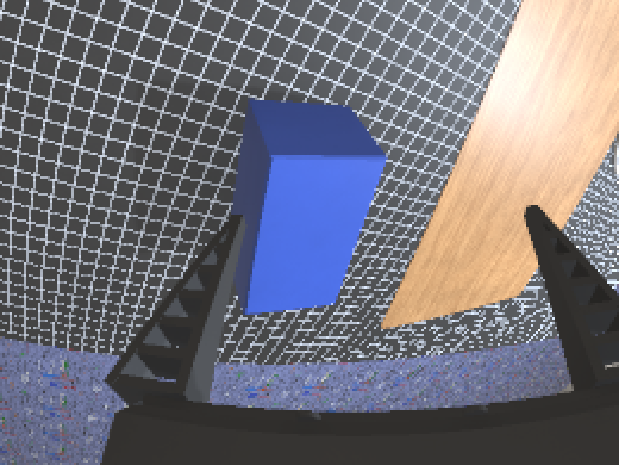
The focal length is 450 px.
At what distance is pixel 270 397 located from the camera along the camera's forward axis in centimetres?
185.4

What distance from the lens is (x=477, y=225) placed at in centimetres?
38.2

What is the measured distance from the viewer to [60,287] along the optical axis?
0.289m

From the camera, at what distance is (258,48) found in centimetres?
21.7

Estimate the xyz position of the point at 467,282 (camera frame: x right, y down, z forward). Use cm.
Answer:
(16.2, 5.6, 44.8)

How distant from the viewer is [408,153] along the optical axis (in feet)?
0.979

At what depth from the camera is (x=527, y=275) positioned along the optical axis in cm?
49.2

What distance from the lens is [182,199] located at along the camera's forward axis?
26.9cm

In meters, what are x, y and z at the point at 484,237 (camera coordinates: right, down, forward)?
(0.163, 0.008, 0.400)

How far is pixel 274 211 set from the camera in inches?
8.67
